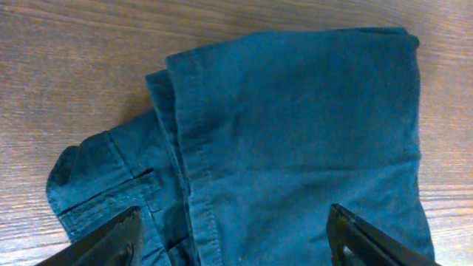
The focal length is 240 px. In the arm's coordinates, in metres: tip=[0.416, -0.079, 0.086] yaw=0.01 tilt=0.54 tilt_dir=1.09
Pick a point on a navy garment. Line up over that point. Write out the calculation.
Navy garment: at (275, 137)
Where the gripper would land: (204, 181)
Gap right in the picture ≈ 0.056 m
Gap up in the picture ≈ 0.033 m
Picture right, in the arm's axes = (cos(yaw), sin(yaw)) = (cos(0.01), sin(0.01)) = (1.000, 0.010)
Picture up, in the arm's axes = (-sin(yaw), cos(yaw)) = (-0.010, 1.000)
Move = gap right · picture right + gap up · picture up = 0.056 · (1.000, 0.010) + 0.033 · (-0.010, 1.000) = (0.056, 0.034) m
Goal = tip + move = (0.416, -0.079) + (0.056, 0.034) = (0.472, -0.045) m
Distance to move = √(0.056² + 0.034²) = 0.066 m
Lined up already (within 0.02 m)? 0.066 ≥ 0.02, so no
